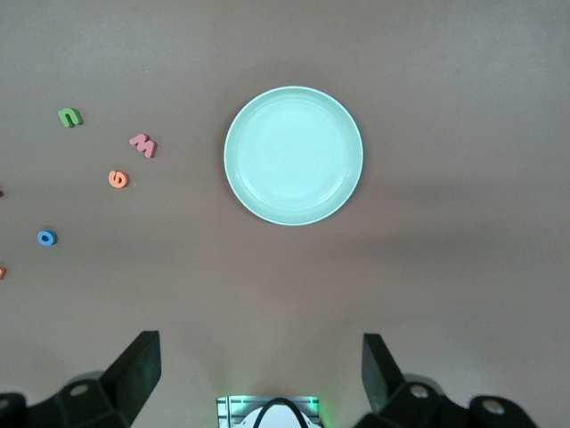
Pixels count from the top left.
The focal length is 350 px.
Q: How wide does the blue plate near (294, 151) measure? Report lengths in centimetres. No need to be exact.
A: Probably around 20 cm.
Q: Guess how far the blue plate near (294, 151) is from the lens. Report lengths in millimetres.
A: 509 mm.
